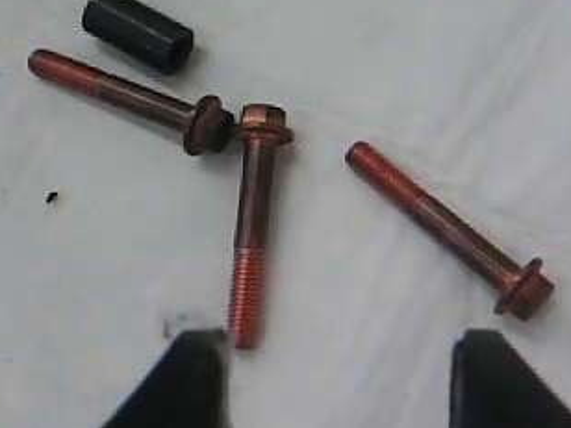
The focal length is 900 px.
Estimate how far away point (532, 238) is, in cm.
27.5
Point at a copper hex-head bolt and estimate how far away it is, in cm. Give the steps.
Position in the image: (264, 132)
Endpoints: (255, 347), (265, 105)
Apparent span = sqrt((265 - 255)^2 + (347 - 105)^2) = 242 px
Actual span ≈ 7.4 cm
Depth = focal length * actual span / apparent span = 900 * 7.4 / 242 = 27.5 cm
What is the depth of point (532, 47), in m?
0.296
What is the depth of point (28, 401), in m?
0.269
